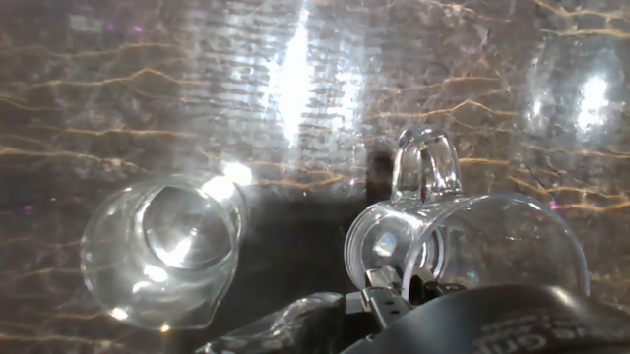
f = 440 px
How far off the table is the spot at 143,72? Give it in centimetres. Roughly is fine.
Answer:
0 centimeters
